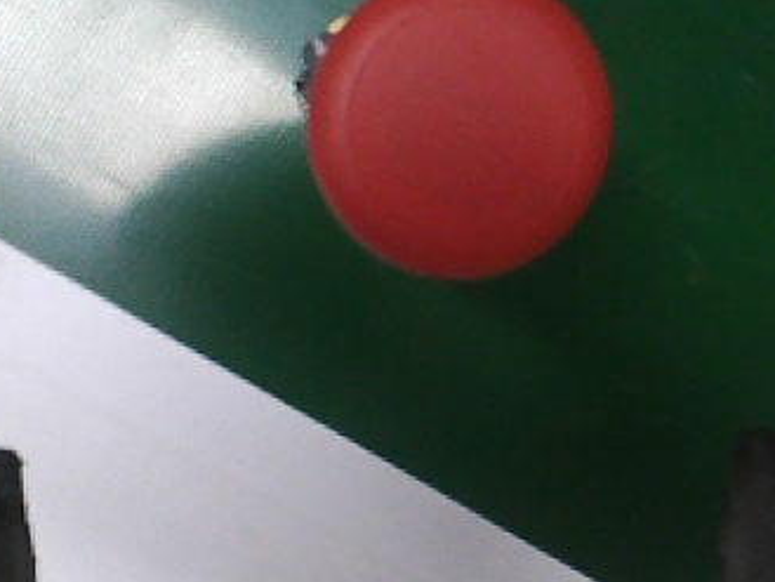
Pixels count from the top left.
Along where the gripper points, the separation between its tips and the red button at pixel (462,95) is 1.9 cm.
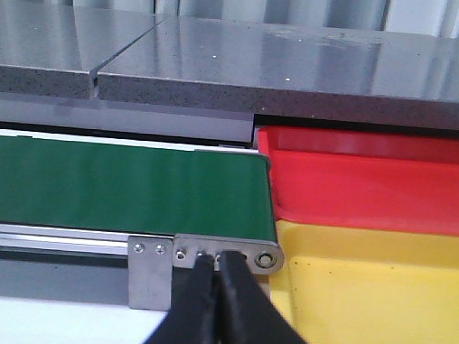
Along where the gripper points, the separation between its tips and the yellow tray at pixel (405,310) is 20.2 cm.
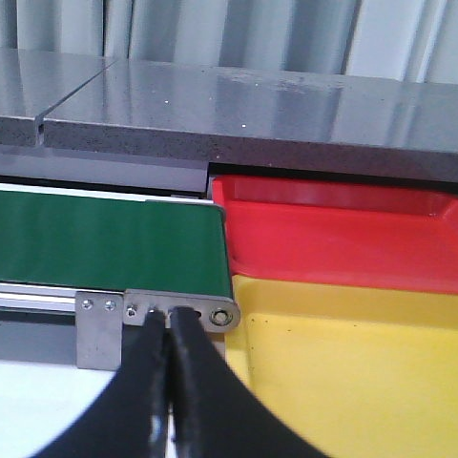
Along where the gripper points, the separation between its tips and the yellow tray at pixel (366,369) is 20.2 cm.
